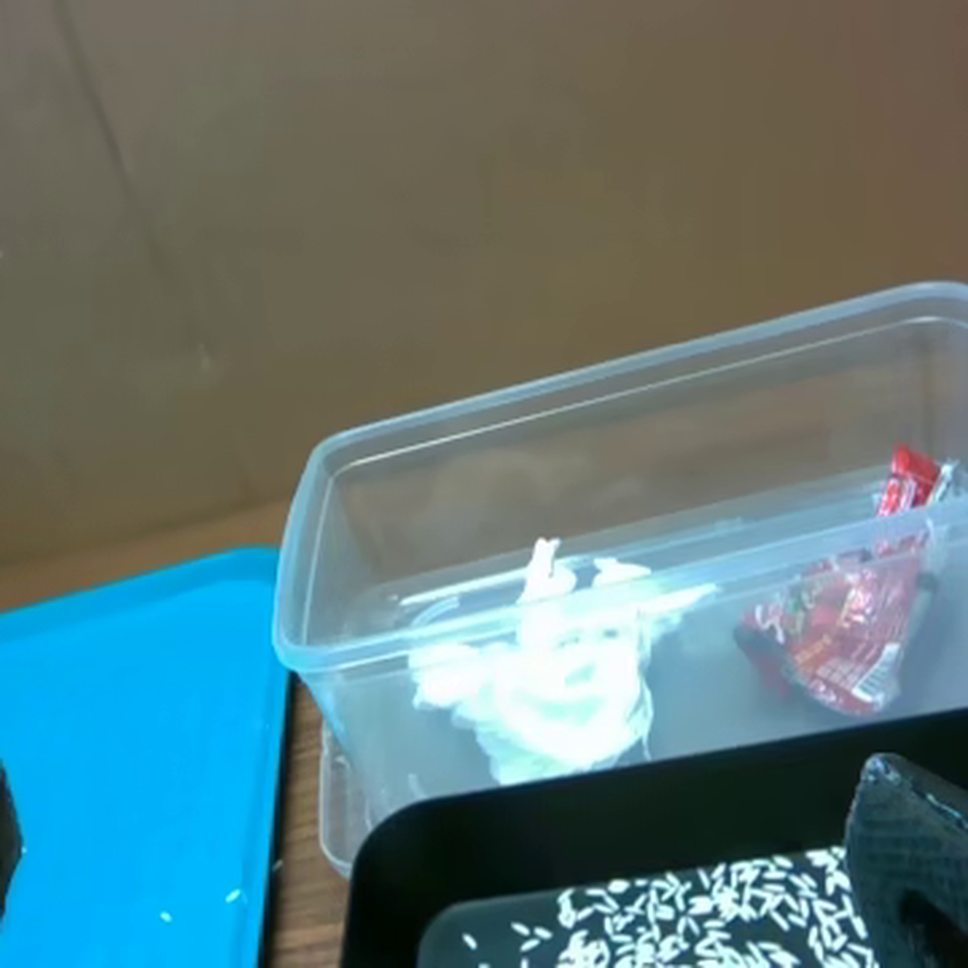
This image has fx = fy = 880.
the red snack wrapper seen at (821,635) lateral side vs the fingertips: Right
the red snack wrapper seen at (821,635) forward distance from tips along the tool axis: 170 mm
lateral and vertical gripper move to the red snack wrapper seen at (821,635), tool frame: 129 mm to the right, 95 mm down
